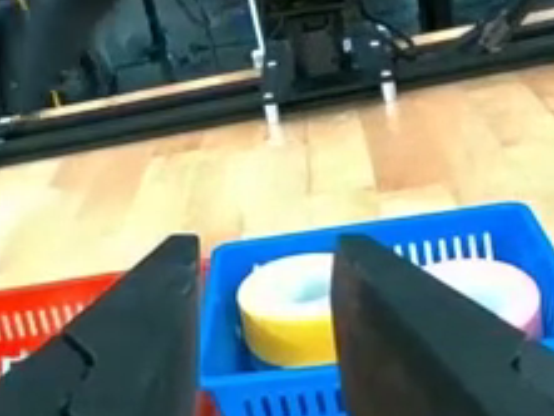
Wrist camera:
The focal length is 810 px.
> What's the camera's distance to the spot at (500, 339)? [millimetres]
Approx. 78 mm.
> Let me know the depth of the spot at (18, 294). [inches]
Approx. 16.4 in.
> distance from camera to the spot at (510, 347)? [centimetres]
Approx. 7.6 cm.
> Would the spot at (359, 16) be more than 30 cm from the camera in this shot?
Yes.
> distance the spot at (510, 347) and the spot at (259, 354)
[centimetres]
Approx. 30.5 cm.
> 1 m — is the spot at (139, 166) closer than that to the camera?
Yes.
